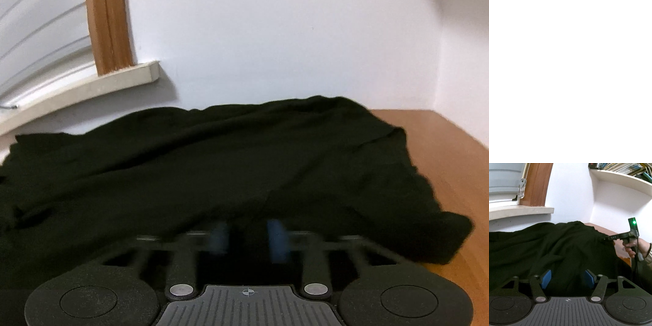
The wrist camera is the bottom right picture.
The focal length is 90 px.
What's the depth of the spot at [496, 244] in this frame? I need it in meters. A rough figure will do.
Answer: approx. 0.20 meters
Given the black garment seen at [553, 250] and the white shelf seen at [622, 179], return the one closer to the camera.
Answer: the black garment
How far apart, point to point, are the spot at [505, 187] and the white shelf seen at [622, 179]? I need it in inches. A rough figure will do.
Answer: approx. 29 inches
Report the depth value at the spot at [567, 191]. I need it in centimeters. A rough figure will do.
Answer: approx. 48 centimeters
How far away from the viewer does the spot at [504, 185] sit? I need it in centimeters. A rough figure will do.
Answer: approx. 25 centimeters
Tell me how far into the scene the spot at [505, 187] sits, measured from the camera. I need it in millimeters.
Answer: approx. 254 millimeters
